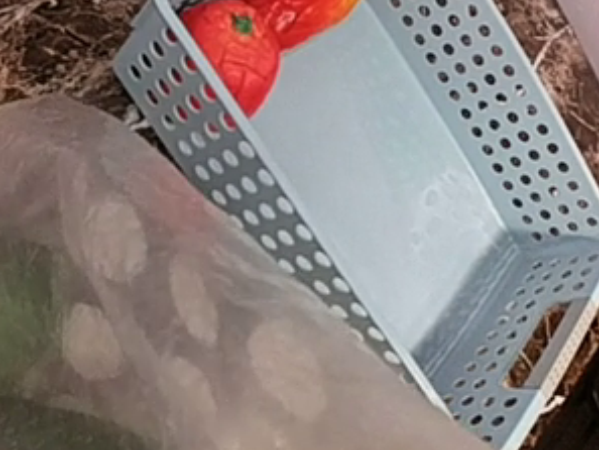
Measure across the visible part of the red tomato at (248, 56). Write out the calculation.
Physical span ≈ 5.0 cm
Endpoints: (211, 2), (270, 89)
Span in pixels = √((270 - 211)² + (89 - 2)²) = 105 px
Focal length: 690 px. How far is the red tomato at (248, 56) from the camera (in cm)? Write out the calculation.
Depth = focal length × physical span / span in pixels = 690 × 5.0 / 105 = 32.9 cm
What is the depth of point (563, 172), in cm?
42.8
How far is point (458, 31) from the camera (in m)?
0.43
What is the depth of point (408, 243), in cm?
42.9
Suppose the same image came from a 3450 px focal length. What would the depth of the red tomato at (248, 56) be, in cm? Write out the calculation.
Depth = focal length × physical span / span in pixels = 3450 × 5.0 / 105 = 164.3 cm
